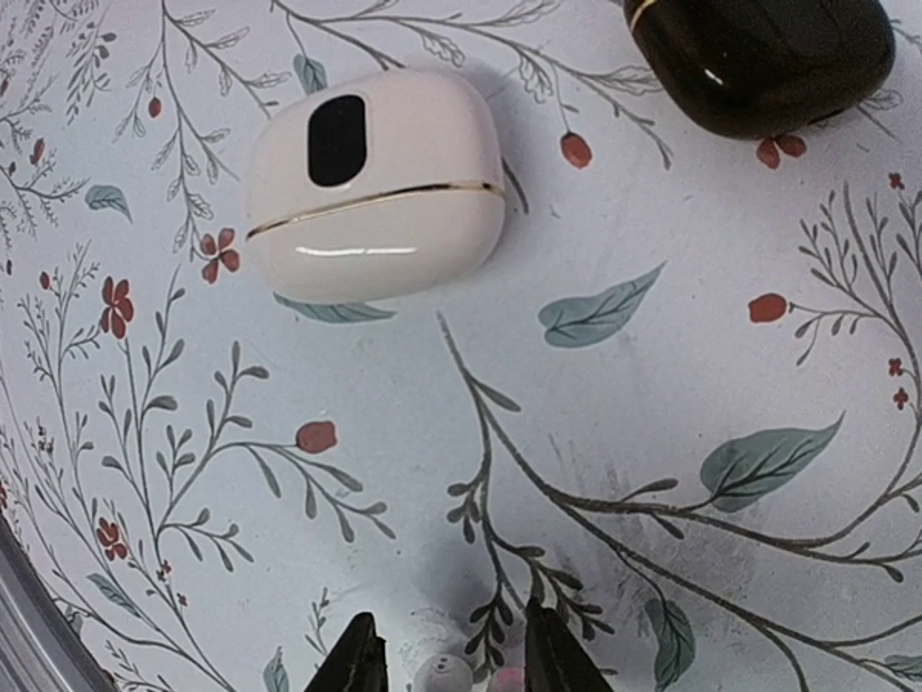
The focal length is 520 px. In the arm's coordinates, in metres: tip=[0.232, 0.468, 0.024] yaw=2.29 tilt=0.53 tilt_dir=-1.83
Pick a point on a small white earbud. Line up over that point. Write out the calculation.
Small white earbud: pixel (442, 682)
Where the gripper would land: (473, 602)
Offset right in the picture ≈ -0.006 m
Offset up in the picture ≈ -0.019 m
Picture right, in the arm's axes = (cos(yaw), sin(yaw)) = (cos(2.29), sin(2.29)) = (-0.659, 0.752)
Picture up, in the arm's axes = (-sin(yaw), cos(yaw)) = (-0.752, -0.659)
Move = offset right × picture right + offset up × picture up = -0.006 × (-0.659, 0.752) + (-0.019) × (-0.752, -0.659) = (0.018, 0.008) m
Goal = tip + move = (0.232, 0.468) + (0.018, 0.008) = (0.250, 0.476) m
Length of the move = √(0.018² + 0.008²) = 0.01970 m
Lined up before the move (within 0.02 m)? 0.01970 < 0.02, so yes
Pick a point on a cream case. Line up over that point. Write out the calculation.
Cream case: pixel (375, 184)
Where the gripper would land: (473, 602)
Offset right in the picture ≈ -0.009 m
Offset up in the picture ≈ 0.084 m
Picture right, in the arm's axes = (cos(yaw), sin(yaw)) = (cos(2.29), sin(2.29)) = (-0.659, 0.752)
Picture up, in the arm's axes = (-sin(yaw), cos(yaw)) = (-0.752, -0.659)
Move = offset right × picture right + offset up × picture up = -0.009 × (-0.659, 0.752) + 0.084 × (-0.752, -0.659) = (-0.057, -0.062) m
Goal = tip + move = (0.232, 0.468) + (-0.057, -0.062) = (0.175, 0.406) m
Length of the move = √((-0.057)² + (-0.062)²) = 0.084 m
Lined up before the move (within 0.02 m)? 0.084 ≥ 0.02, so no
